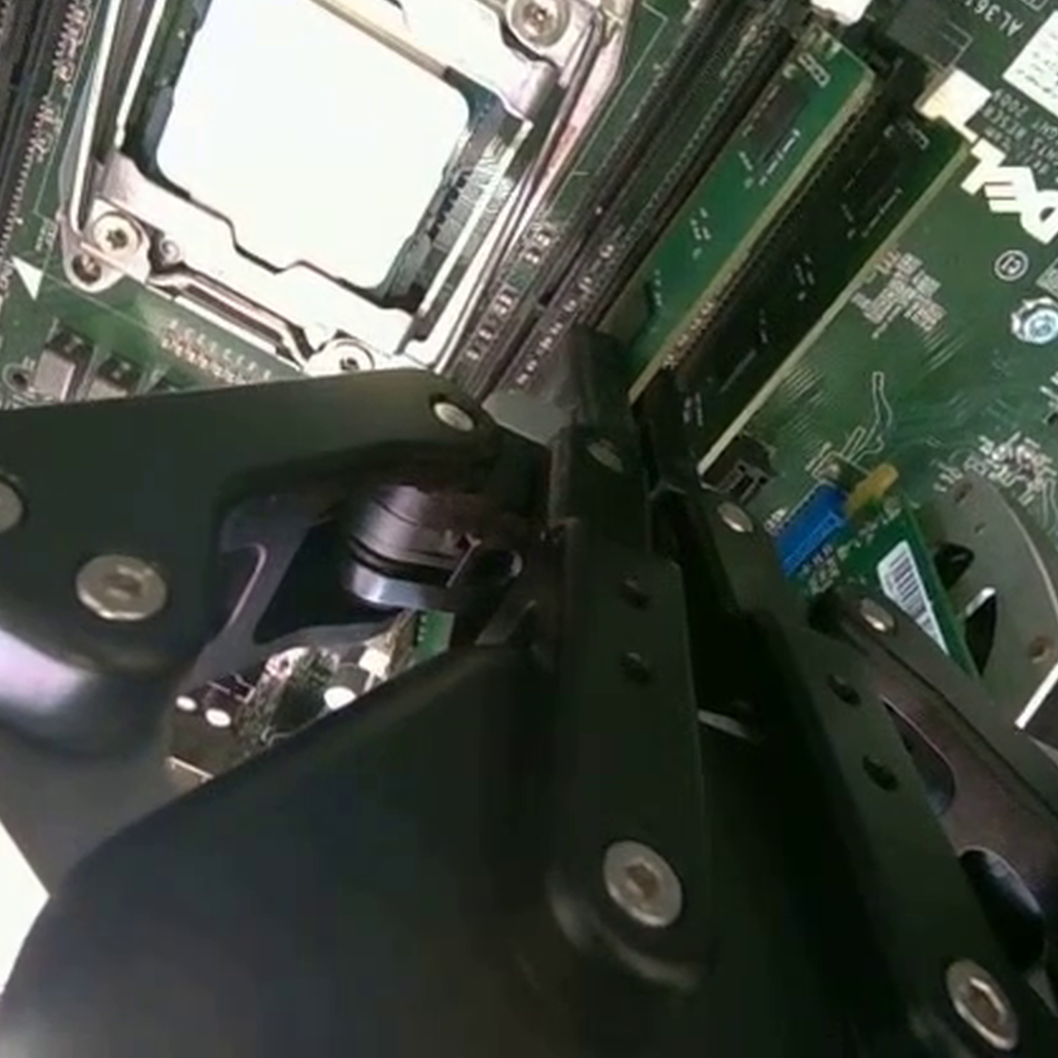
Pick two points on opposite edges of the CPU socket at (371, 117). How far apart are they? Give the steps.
Physical size ≈ 7.9 cm
Opposite edges: (96, 40), (564, 172)
Apparent size = √((564 − 96)² + (172 − 40)²) = 486 px
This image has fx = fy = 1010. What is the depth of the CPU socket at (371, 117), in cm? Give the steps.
Depth = focal length × physical size / apparent size = 1010 × 7.9 / 486 = 16.4 cm
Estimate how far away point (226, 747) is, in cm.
23.8
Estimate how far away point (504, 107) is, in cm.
15.8
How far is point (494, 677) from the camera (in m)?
0.087
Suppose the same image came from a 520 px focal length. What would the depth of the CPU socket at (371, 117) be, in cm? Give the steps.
Depth = focal length × physical size / apparent size = 520 × 7.9 / 486 = 8.5 cm
